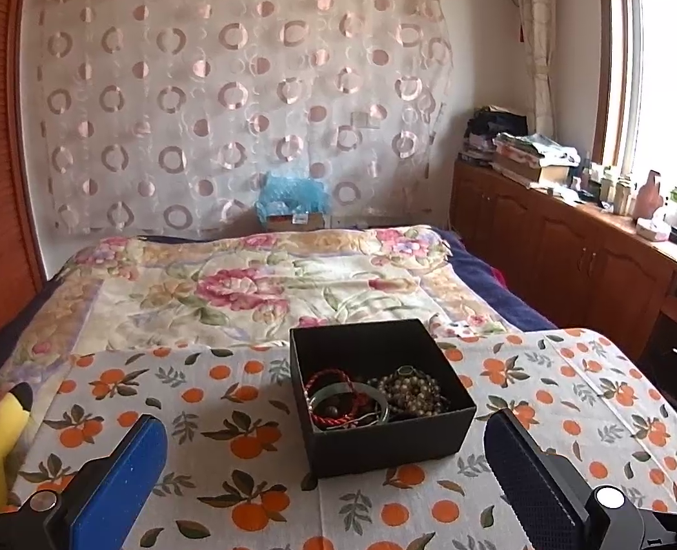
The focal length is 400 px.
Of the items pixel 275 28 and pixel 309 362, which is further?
pixel 275 28

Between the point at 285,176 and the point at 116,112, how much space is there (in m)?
1.00

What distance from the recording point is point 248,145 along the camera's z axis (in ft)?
6.55

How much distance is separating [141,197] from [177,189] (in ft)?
0.70

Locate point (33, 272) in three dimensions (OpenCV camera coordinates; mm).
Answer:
(-998, -28, 1025)

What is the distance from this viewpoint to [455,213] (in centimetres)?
236.7

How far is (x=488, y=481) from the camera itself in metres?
0.27

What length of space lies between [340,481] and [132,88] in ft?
6.84

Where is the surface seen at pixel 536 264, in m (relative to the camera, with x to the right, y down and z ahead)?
(0.922, -0.059, 1.689)

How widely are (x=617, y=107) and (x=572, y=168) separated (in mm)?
462

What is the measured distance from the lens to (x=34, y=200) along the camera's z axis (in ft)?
5.68

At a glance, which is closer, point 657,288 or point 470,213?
point 657,288

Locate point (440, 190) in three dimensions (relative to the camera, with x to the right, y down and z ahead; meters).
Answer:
(0.620, -0.517, 2.333)

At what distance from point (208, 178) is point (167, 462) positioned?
1931mm

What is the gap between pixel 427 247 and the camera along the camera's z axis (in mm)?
1496

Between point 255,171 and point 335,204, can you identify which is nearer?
point 255,171

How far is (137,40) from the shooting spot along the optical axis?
1.58 metres

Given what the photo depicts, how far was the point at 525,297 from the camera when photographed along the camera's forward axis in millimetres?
1770

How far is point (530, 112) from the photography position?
6.410 feet

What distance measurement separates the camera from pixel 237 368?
0.39 m

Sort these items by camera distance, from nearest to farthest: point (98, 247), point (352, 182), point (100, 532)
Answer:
point (100, 532), point (98, 247), point (352, 182)

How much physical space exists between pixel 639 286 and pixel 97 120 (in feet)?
8.33

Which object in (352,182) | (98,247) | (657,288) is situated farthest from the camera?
(352,182)
